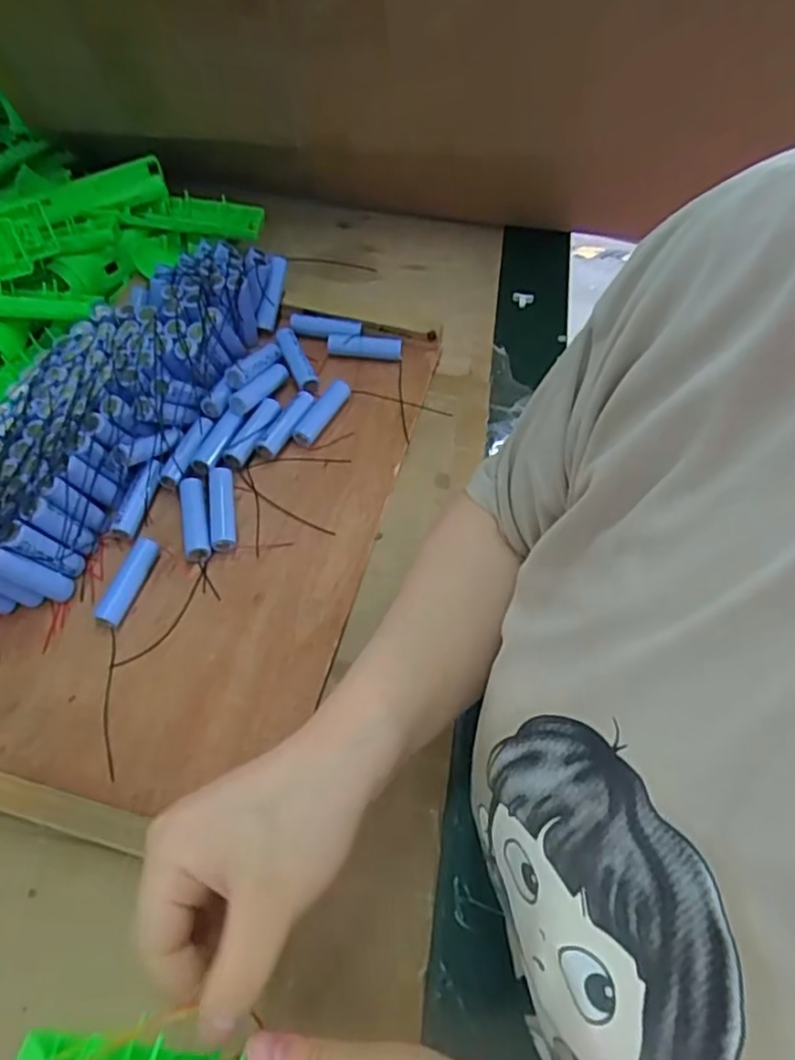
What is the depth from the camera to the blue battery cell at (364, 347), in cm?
62.2
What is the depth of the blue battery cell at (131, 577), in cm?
48.7
